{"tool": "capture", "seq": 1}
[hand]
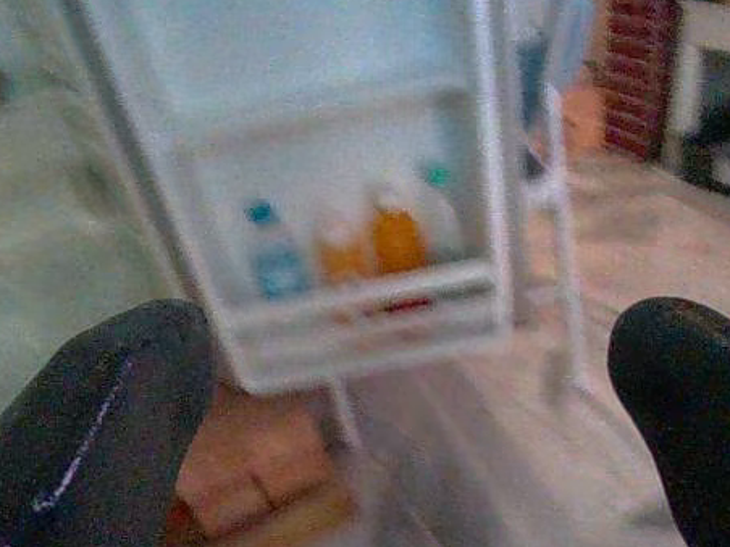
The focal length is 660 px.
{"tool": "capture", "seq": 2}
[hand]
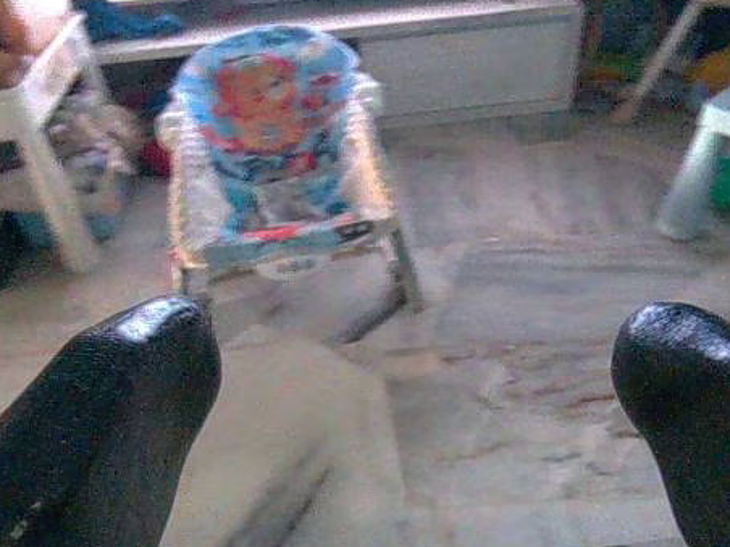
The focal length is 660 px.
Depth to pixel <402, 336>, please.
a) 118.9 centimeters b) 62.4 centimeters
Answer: a)
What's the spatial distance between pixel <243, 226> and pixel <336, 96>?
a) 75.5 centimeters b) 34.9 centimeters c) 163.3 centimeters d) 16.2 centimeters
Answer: b)
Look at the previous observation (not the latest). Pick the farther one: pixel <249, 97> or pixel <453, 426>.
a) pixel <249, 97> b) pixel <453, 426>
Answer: b)
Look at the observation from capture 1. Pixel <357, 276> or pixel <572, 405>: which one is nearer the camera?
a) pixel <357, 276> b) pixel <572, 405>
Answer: a)
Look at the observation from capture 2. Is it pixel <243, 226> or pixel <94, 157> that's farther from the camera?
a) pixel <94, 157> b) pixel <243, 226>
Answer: a)
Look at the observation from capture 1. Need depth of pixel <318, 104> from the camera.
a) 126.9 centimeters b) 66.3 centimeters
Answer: b)
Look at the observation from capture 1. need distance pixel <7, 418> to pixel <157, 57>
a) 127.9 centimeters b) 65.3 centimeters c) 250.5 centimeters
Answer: b)
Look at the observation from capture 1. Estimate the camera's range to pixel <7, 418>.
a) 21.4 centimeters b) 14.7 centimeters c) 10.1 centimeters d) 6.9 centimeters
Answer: d)
